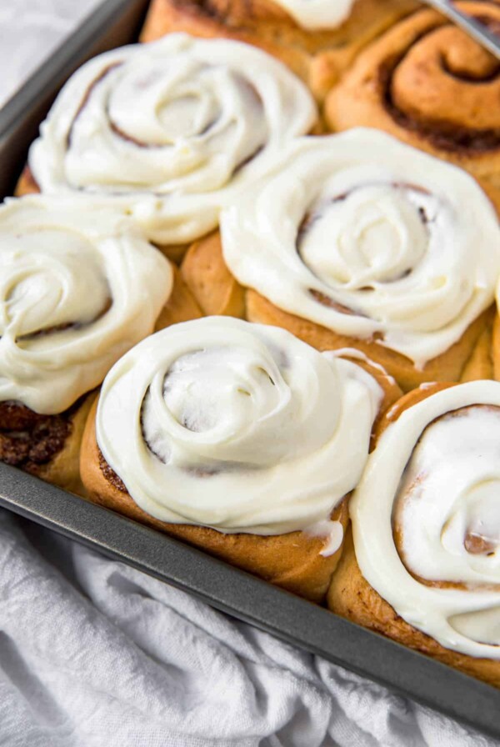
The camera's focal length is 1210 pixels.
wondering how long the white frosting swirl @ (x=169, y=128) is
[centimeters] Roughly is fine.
about 10 cm

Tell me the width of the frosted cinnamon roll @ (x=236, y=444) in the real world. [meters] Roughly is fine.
about 0.08 m

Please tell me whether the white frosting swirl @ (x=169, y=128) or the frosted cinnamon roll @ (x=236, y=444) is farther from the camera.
the white frosting swirl

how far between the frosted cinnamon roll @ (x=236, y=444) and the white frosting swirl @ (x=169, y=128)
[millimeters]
about 129 mm

